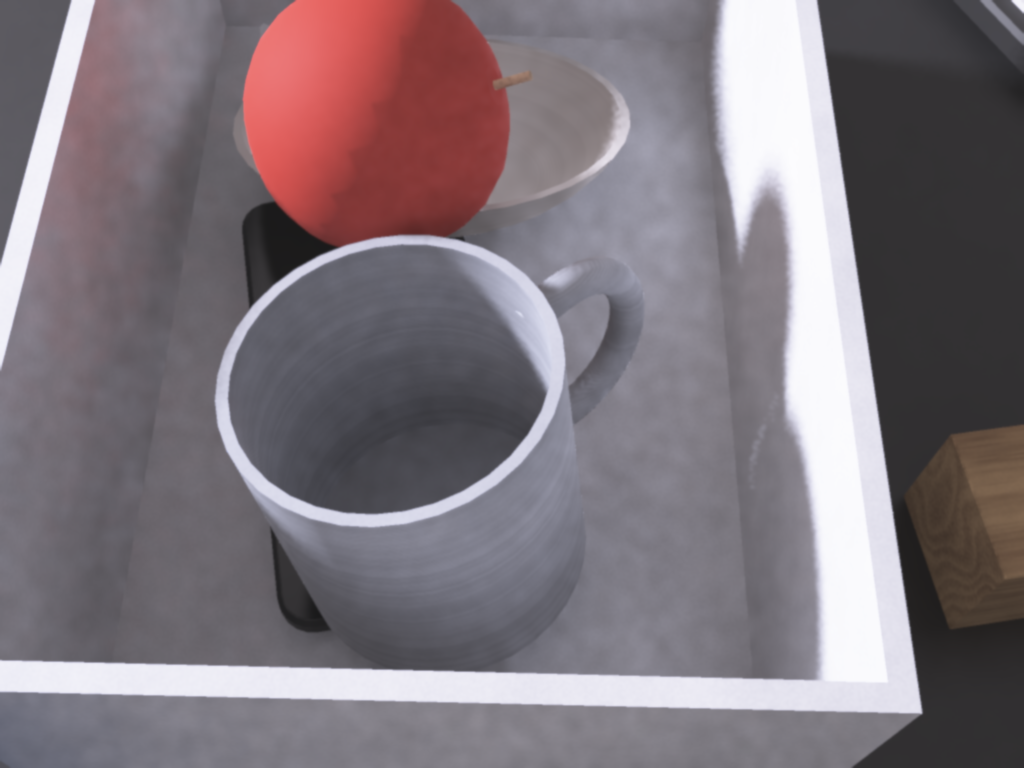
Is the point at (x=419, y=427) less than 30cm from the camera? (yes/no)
no

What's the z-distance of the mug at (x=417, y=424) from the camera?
37.7cm

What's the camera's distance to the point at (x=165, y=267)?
40.0cm

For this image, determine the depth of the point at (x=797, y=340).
31.8cm

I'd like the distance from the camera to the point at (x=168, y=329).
40.6cm

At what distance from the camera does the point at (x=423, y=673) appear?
23.8cm

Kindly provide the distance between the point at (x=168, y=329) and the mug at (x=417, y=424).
9.6cm

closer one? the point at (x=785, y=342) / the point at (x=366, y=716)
the point at (x=366, y=716)

